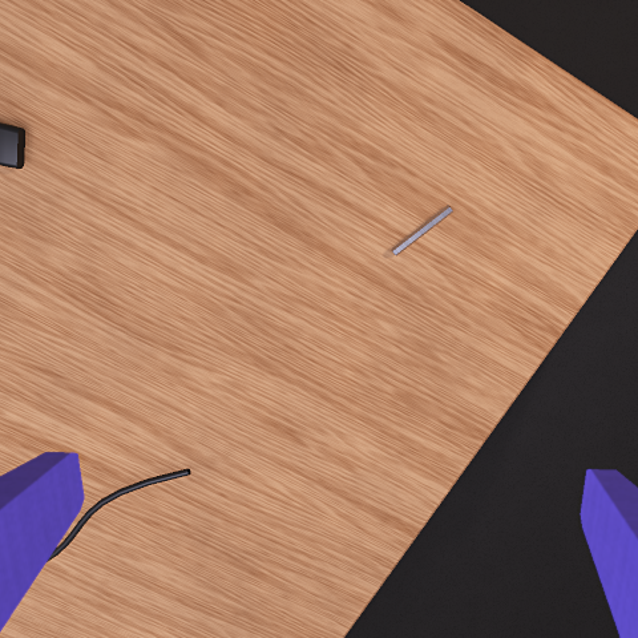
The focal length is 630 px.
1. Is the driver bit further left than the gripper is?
no
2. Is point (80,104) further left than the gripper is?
yes
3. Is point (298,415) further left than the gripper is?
yes
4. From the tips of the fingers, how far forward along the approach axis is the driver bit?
26 cm
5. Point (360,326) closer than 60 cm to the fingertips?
yes
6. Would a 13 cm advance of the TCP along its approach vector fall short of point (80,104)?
yes
